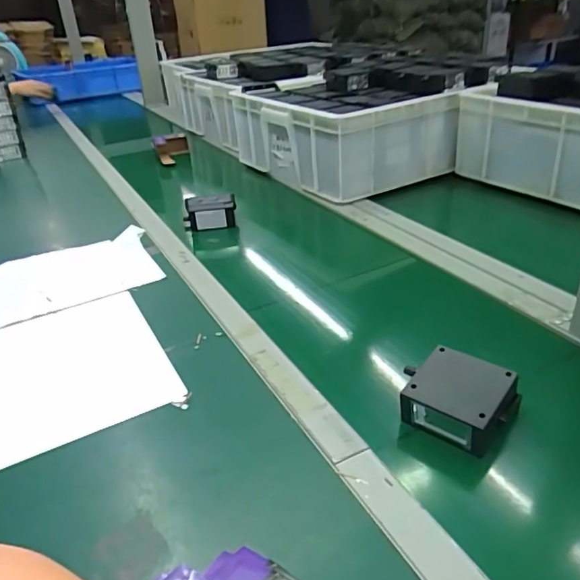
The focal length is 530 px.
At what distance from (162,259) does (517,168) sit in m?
0.69

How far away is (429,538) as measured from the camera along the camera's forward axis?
40.9cm

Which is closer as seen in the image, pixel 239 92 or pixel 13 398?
pixel 13 398

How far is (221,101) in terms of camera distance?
1.42 metres

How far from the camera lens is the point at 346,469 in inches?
18.56

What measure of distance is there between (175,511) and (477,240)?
2.885 feet

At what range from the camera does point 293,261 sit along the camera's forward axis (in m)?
1.25

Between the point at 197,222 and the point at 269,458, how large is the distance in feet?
1.96

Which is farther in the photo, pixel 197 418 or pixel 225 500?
pixel 197 418

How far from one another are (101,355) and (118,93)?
1.91 metres

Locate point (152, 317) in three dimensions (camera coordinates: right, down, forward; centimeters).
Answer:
(-18.4, 3.7, 70.3)

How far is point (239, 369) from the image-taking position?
2.003 feet

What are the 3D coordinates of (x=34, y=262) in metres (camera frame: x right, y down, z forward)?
(-0.430, -0.046, 0.891)

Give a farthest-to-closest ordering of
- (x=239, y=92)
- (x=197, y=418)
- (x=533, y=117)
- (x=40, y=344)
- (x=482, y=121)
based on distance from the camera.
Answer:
(x=239, y=92), (x=482, y=121), (x=533, y=117), (x=40, y=344), (x=197, y=418)

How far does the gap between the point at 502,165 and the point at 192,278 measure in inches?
25.65

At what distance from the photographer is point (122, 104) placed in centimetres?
240.3

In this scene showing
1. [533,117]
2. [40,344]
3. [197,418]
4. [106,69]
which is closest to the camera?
[197,418]

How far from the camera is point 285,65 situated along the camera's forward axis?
4.813ft

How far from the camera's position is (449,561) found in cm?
39.1

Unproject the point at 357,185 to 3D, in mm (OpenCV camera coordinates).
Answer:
(133, -205, 1038)

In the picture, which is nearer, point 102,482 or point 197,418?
point 102,482

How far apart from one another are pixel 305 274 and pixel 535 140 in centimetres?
58.4

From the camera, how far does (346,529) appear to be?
0.42 meters
